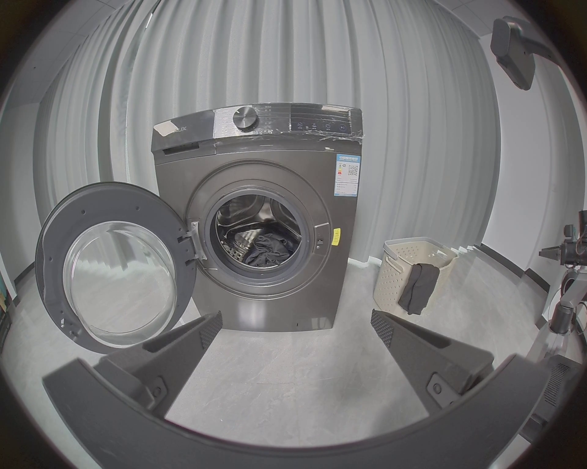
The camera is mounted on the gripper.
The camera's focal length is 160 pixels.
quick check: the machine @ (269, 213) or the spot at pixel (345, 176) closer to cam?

spot at pixel (345, 176)

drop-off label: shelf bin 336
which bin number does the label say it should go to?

bin 336

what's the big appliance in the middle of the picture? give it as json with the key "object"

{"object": "washing machine"}

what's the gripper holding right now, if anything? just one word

nothing

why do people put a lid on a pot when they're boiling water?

it keeps the heat in so the water boils faster.

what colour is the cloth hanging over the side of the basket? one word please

black

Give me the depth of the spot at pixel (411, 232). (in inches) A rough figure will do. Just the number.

43

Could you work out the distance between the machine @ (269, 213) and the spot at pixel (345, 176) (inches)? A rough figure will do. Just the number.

16

